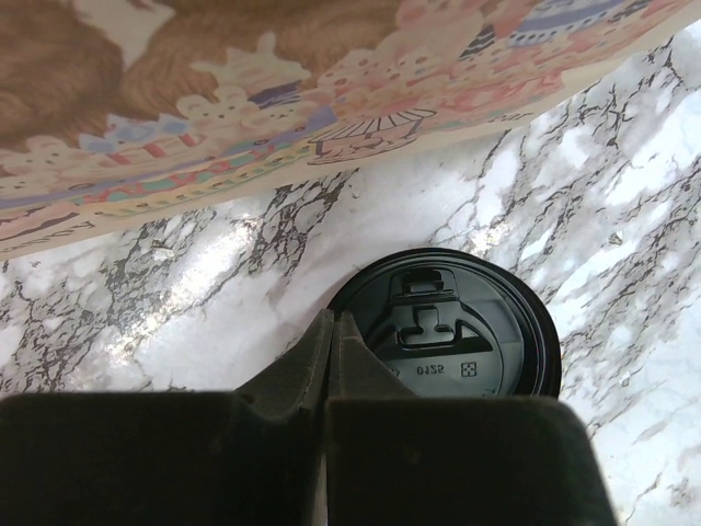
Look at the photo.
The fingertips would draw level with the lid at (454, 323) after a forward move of 0.3 in.
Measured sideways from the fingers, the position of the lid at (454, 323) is 1.8 in to the right.
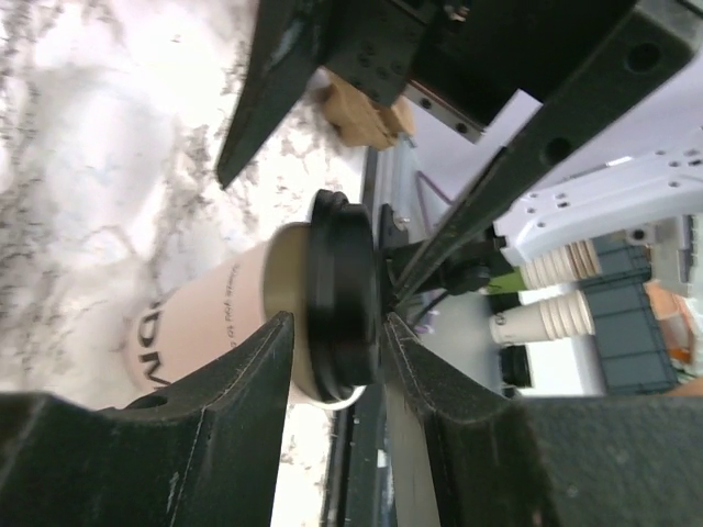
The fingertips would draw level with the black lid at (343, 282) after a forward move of 0.8 in.
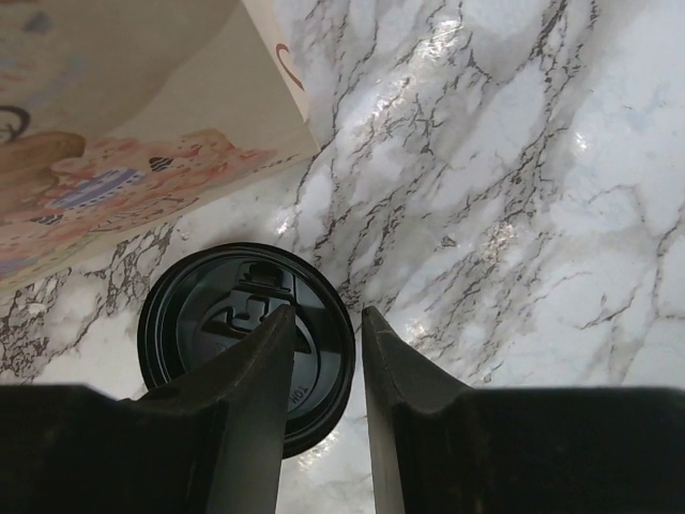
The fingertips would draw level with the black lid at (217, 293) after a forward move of 0.9 in.
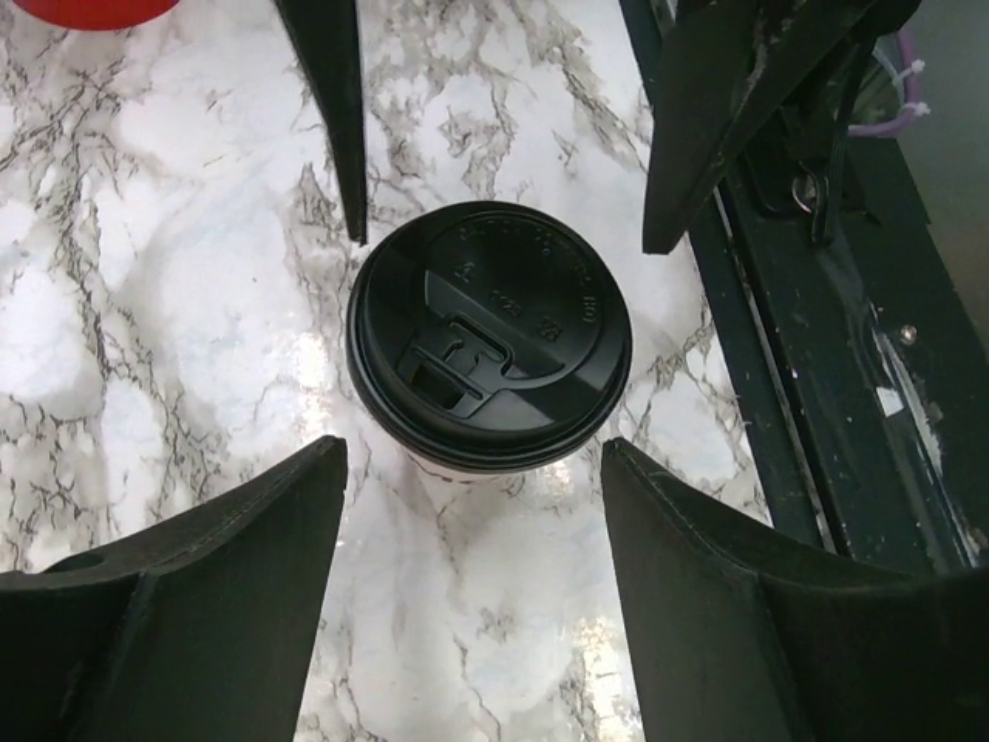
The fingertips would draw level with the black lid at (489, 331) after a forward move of 1.7 in.
